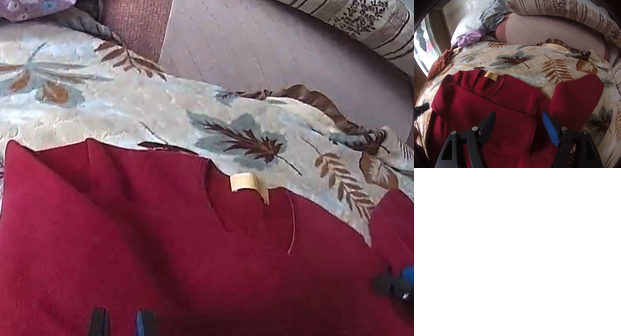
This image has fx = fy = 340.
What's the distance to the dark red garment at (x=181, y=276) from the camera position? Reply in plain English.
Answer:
That's 20.9 centimeters.
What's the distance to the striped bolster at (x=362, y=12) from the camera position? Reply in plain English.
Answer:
That's 48.6 centimeters.
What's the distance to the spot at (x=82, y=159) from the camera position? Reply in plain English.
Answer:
That's 24.7 centimeters.
